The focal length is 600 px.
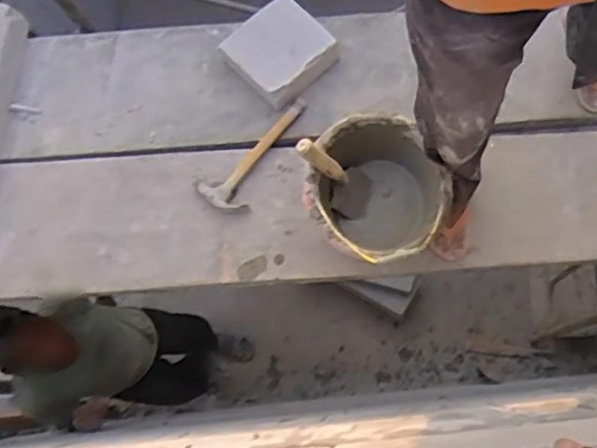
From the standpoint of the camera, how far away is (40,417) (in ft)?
7.134

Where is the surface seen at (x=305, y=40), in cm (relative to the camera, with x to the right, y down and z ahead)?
(2.2, -42.9, 144.4)

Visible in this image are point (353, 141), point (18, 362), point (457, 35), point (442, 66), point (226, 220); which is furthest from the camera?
point (18, 362)

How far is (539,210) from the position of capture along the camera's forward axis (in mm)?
1355

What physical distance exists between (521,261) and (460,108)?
25.56 inches

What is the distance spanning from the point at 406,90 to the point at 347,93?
145mm

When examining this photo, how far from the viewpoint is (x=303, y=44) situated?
1440 millimetres

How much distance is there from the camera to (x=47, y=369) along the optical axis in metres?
2.102

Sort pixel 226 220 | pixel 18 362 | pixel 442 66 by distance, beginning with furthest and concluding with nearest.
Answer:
pixel 18 362 → pixel 226 220 → pixel 442 66

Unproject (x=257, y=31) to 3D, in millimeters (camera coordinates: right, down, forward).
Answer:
(-91, -458, 1489)

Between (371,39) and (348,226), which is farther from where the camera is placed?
(371,39)

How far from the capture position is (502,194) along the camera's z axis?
1.384 meters

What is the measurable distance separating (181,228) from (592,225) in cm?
96.2

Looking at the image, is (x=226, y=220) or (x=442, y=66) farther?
(x=226, y=220)

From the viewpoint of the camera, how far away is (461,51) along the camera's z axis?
0.698 meters

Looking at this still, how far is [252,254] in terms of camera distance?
1414 millimetres

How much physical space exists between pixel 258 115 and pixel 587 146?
797 mm

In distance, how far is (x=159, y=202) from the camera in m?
1.491

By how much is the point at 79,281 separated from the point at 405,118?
821 mm

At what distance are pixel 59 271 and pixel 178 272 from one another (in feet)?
0.836

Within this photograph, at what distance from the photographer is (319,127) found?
148.6cm

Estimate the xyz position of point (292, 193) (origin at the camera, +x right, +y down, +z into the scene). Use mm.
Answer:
(-9, -71, 1442)
